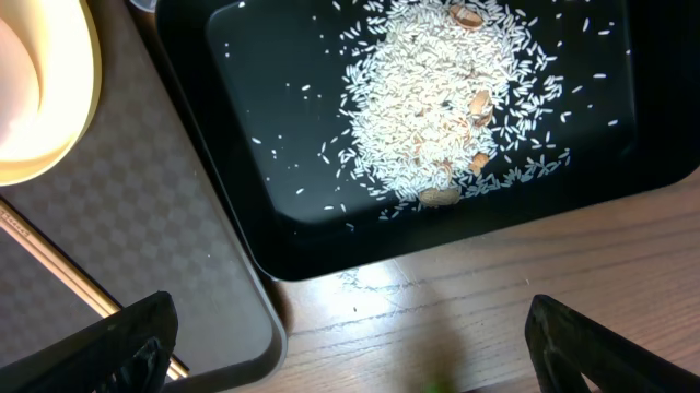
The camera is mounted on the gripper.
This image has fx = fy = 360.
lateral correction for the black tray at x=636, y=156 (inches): right by 8
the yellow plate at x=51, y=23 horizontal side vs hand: left
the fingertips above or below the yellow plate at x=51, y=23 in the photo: below
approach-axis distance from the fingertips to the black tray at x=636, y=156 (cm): 15
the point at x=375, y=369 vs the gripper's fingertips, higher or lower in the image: lower
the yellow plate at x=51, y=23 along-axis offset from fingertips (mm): 177
